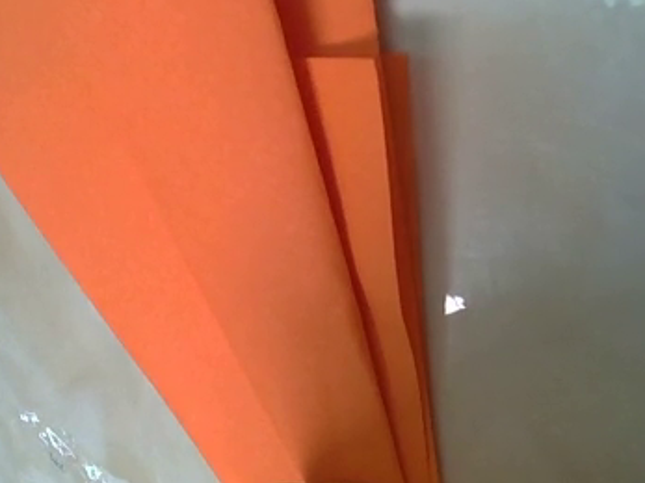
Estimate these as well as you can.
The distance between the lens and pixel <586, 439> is 7 centimeters.
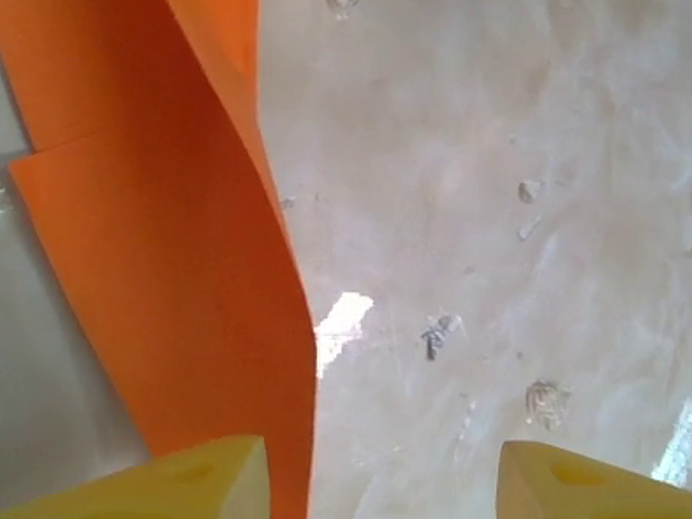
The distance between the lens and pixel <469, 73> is 17 centimeters.
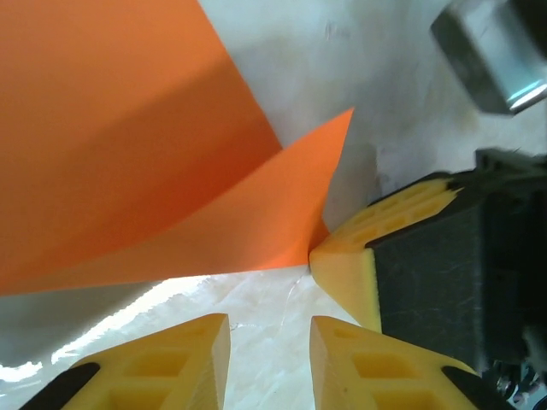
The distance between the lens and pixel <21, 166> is 8 centimeters.
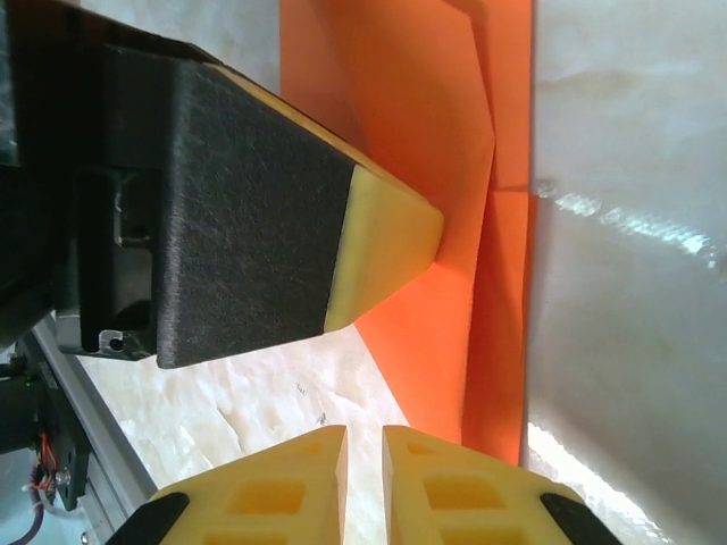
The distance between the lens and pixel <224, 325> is 7 centimeters.
